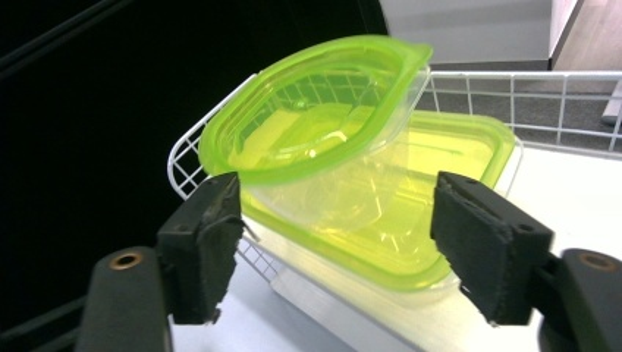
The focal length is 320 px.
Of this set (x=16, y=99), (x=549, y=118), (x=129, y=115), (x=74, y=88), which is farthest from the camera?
(x=549, y=118)

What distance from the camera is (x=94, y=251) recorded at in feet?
3.466

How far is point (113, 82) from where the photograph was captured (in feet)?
3.275

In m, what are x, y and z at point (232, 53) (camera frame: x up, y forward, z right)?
(0.497, 1.296, -0.317)

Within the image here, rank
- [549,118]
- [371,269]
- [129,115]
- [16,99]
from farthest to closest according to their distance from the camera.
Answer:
1. [549,118]
2. [129,115]
3. [16,99]
4. [371,269]

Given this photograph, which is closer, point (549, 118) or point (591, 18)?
point (549, 118)

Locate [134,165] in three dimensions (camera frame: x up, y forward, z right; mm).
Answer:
(36, 1092, -606)

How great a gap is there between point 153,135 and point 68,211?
350mm

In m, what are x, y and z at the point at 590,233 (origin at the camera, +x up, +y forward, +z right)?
(-0.030, 0.162, 0.143)

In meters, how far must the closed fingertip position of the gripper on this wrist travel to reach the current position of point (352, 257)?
0.048

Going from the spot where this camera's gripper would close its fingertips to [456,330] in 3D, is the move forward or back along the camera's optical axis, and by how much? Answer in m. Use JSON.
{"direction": "forward", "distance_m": 0.039}

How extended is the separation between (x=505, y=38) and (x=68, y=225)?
1954mm

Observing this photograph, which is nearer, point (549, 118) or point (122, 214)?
point (122, 214)

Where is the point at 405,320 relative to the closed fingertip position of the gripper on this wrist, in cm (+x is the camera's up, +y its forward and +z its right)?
(-6.9, 5.2, 4.0)

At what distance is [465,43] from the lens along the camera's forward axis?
1.645m

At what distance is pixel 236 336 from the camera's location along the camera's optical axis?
16.86 inches

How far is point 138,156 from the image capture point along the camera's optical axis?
3.598ft

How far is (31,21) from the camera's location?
84.1 centimetres

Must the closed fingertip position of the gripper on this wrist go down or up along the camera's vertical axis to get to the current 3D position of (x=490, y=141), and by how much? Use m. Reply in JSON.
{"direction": "up", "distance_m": 0.025}

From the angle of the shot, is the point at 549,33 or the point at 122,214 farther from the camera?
the point at 549,33

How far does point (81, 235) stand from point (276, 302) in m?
0.906

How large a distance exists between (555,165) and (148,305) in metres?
0.226

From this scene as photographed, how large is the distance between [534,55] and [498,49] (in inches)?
6.33

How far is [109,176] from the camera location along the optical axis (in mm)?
1045

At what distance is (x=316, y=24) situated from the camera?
1.495m

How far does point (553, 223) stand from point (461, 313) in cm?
7.3

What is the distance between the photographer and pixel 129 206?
3.620 ft
